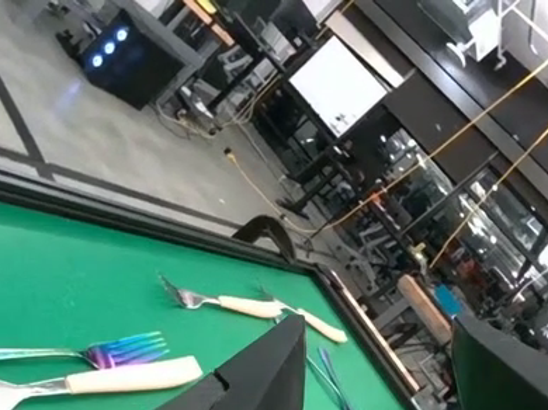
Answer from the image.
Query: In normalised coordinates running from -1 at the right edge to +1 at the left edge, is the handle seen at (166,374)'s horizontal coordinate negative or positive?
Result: positive
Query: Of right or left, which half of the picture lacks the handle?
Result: right
